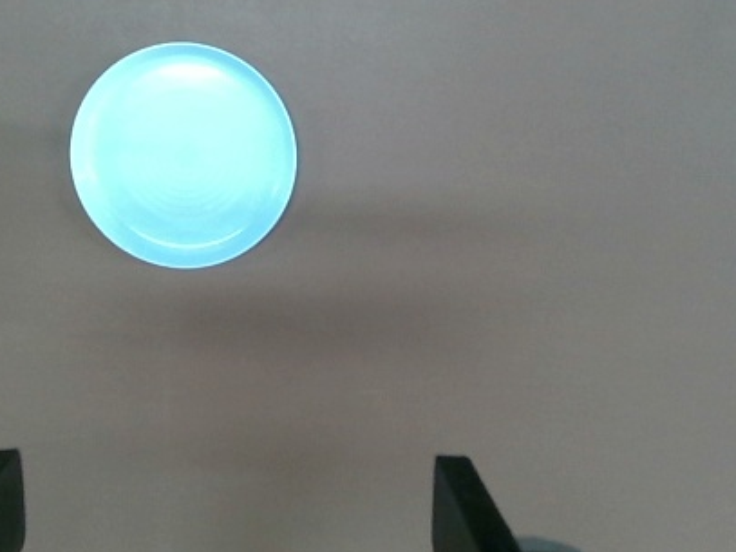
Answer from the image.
Operator: Quick one: lateral offset from the jaws to the plate at pixel [181, 133]?
Robot: Left: 0.068 metres.
Operator: How far should I advance the hand so its fingertips are level with the plate at pixel [181, 133]?
Robot: Approximately 0.436 metres.
Operator: image from the wrist: is it up or down to get on the plate at pixel [181, 133]
Robot: Up.
